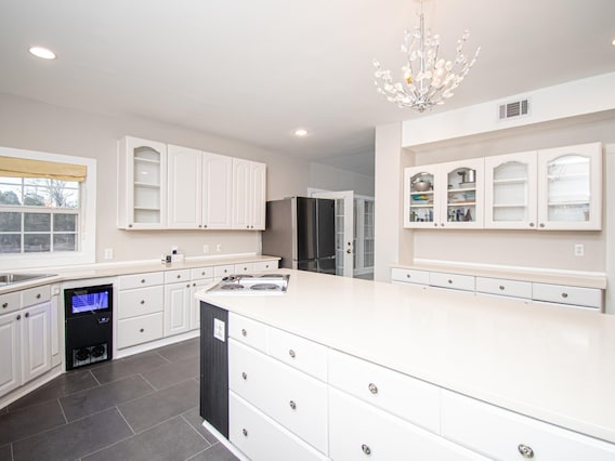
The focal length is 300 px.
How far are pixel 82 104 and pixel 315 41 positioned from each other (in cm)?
259

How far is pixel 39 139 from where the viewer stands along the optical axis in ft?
9.98

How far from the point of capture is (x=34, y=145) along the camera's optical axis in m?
3.01

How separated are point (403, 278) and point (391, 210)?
85cm

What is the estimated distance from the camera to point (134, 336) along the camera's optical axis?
314cm

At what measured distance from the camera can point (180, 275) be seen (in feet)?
11.3

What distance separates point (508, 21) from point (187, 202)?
3.49 meters

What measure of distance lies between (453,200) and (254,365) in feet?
9.27

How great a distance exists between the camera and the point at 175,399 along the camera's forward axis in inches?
92.0

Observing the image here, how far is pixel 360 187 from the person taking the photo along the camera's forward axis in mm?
7132

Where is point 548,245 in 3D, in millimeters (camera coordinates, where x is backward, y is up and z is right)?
(-2960, -148, 2448)

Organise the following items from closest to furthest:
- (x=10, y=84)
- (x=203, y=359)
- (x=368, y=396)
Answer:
(x=368, y=396), (x=203, y=359), (x=10, y=84)

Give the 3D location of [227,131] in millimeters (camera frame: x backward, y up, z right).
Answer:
(-4085, 1343, -1071)

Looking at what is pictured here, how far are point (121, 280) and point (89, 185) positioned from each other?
114cm

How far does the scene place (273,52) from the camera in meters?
2.22

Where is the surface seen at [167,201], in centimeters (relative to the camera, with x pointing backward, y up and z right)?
(-359, 34, -165)

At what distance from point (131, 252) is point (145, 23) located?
2.53 metres

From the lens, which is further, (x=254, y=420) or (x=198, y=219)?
(x=198, y=219)

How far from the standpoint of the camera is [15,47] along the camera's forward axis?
218 cm

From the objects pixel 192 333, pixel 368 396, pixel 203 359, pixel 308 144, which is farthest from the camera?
pixel 308 144

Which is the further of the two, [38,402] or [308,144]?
[308,144]

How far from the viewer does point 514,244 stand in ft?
10.4

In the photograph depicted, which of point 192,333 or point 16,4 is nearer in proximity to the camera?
point 16,4
